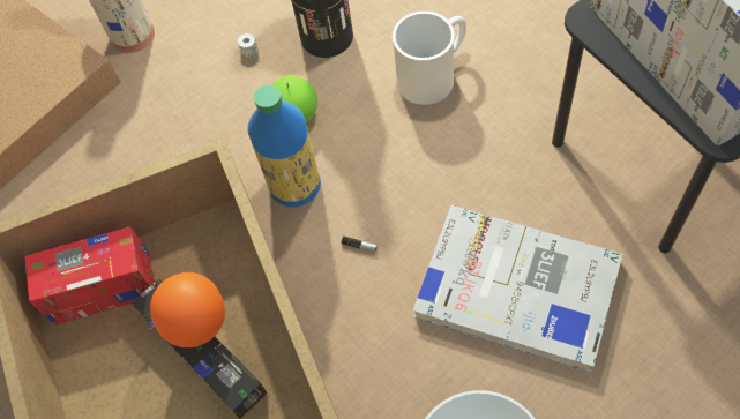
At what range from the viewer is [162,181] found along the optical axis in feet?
3.46

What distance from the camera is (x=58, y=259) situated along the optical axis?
3.411 feet

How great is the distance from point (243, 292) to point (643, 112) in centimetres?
57.7

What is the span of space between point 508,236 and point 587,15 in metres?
0.28

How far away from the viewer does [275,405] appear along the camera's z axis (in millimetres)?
1015

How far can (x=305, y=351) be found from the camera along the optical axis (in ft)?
3.02

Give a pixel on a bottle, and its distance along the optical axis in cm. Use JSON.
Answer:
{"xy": [283, 148], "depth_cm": 101.7}

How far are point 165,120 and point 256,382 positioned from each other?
41.9 cm

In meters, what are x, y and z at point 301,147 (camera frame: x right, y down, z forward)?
(-0.080, -0.073, 1.038)

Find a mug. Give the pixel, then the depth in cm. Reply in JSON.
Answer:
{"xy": [426, 42], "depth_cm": 119.8}

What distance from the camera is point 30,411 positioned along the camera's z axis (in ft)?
3.03

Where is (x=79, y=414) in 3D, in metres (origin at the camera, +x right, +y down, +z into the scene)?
(-0.335, 0.237, 1.030)

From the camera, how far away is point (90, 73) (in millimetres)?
1200

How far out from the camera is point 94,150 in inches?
47.43

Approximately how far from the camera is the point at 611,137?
3.774 feet
